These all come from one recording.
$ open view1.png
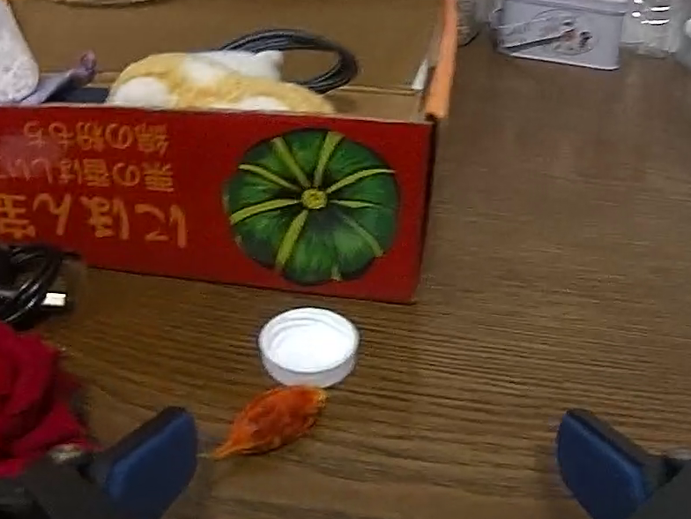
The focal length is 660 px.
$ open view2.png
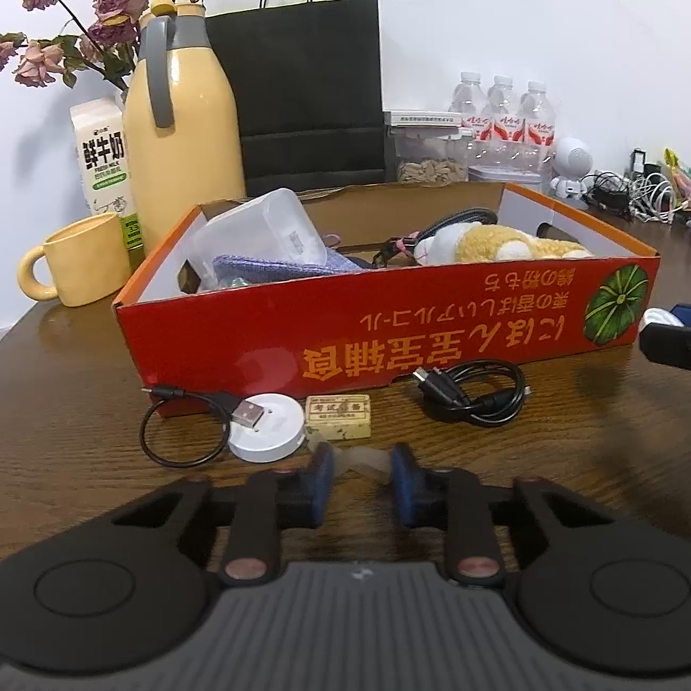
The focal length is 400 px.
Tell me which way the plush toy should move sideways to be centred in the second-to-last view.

right

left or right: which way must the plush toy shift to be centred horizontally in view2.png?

left

